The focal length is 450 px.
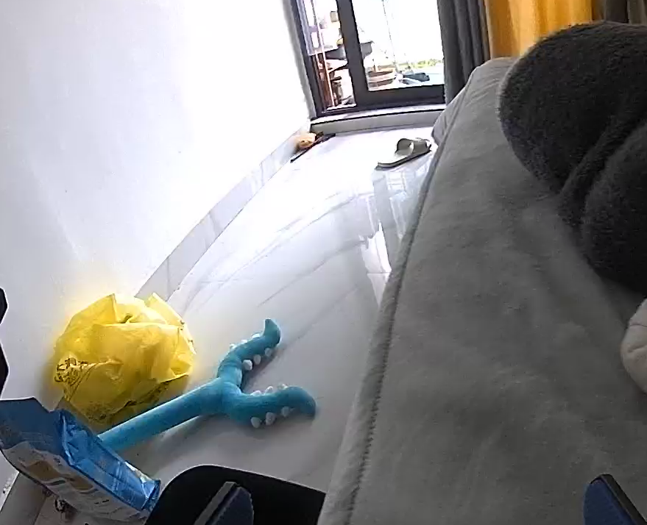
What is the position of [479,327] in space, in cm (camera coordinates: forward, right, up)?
(25.2, 9.1, -3.7)

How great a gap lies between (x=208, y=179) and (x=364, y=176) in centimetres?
56.2

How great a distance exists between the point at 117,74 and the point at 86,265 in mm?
540

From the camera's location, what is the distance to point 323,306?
106.2 cm

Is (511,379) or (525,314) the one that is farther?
(525,314)

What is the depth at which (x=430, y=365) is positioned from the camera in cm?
23.8

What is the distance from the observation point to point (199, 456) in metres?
0.785

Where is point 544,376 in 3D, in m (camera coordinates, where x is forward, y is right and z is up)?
(0.205, 0.112, -0.056)

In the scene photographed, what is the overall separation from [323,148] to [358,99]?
17.33 inches

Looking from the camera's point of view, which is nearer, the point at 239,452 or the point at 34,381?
the point at 239,452

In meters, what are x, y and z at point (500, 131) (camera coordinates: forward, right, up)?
(0.525, 0.212, 0.173)

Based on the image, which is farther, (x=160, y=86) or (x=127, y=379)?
(x=160, y=86)

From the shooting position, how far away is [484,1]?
147.3 cm

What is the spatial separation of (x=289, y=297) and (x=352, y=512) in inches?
37.49

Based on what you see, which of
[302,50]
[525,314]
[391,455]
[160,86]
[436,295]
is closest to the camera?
[391,455]

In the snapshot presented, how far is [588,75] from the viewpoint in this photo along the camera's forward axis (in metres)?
0.264

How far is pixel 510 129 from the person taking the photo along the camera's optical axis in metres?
0.349

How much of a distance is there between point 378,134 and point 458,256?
1833 millimetres

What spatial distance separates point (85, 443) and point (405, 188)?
121.0cm

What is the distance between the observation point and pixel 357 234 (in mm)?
1307

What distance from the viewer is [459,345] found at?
24.2 centimetres

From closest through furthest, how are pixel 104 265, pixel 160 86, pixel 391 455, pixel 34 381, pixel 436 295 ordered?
pixel 391 455, pixel 436 295, pixel 34 381, pixel 104 265, pixel 160 86

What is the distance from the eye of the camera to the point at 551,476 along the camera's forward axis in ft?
0.507
